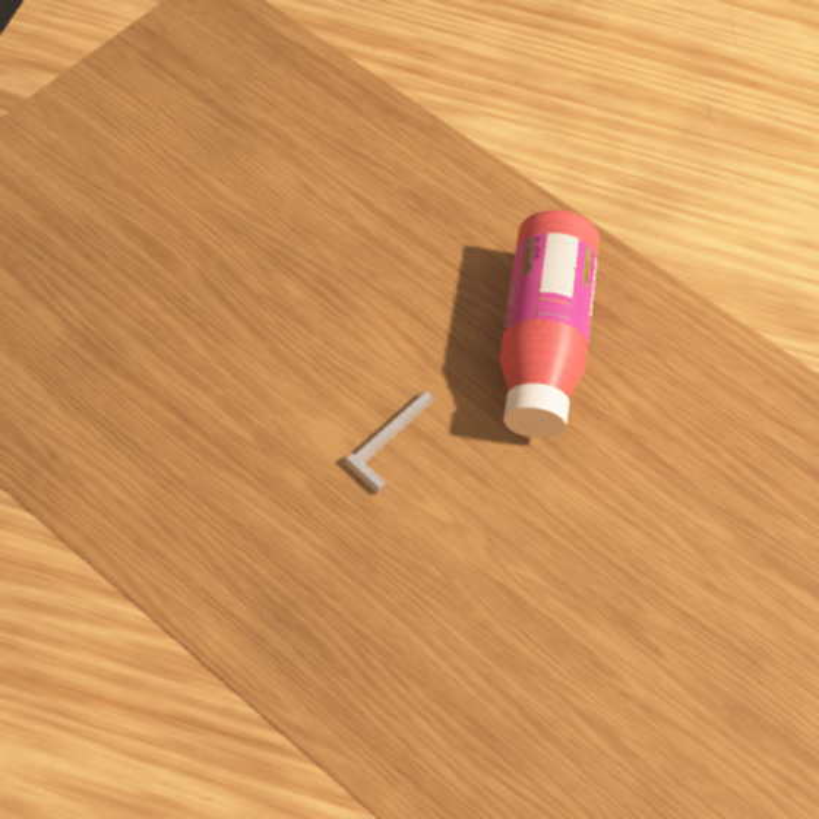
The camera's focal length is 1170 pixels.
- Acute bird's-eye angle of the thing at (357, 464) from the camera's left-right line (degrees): 47
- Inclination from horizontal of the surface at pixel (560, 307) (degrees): 9
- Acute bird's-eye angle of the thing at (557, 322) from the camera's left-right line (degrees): 81
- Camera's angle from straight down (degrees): 29
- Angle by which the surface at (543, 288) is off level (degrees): 18
